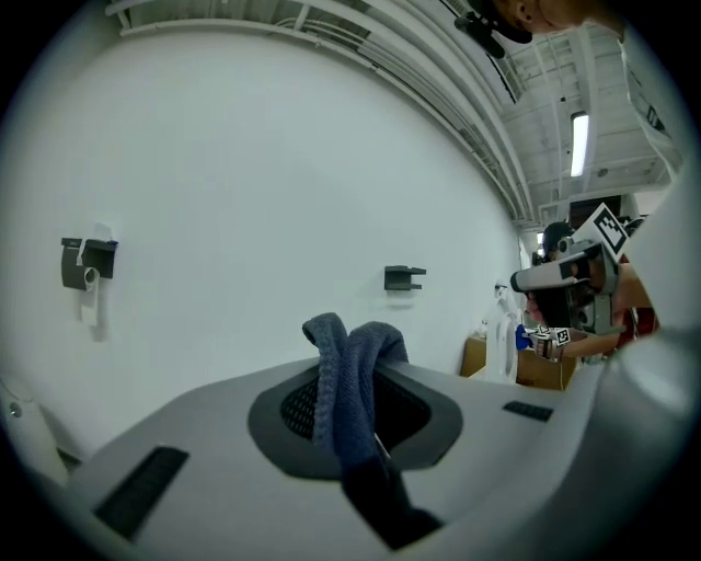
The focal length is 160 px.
how far apart pixel (393, 288) and pixel (257, 274)
(Unit: cm) No need to be exact. Tell me briefly.

A straight line from pixel (393, 288) to pixel (257, 274) would be 51 centimetres long.

If I drew a straight line from pixel (335, 371) to pixel (421, 129), how long would it be, in cm? No need to be exact. Tell me briefly.

Measured point to point, pixel (335, 371) and pixel (421, 129) are 158 centimetres apart.

Estimate how far from the lens pixel (257, 274) is. (Unit: cm) No need to be exact. Tell me briefly.

In camera coordinates, pixel (257, 274) has a depth of 45 centimetres.

The cloth at (347, 377) is how far from the camera, in cm? No need to be exact. Tell me briefly.

From the lens, the cloth at (347, 377) is about 8 centimetres away.

